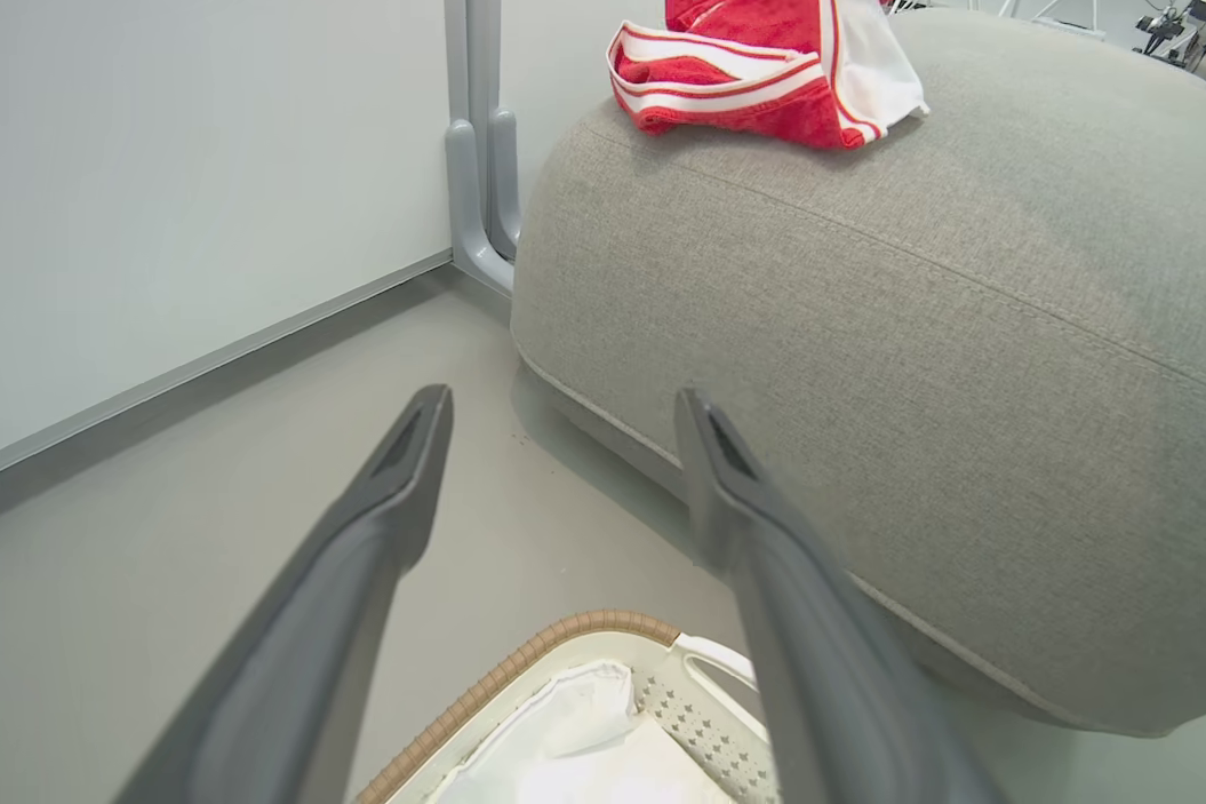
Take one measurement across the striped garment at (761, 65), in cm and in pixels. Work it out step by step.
True size ≈ 19.9 cm
Edges: (609, 65), (910, 65)
Size in pixels = 910 − 609 = 301 px
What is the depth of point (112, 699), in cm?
41.4
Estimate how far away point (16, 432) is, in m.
0.486
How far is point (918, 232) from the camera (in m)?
0.307
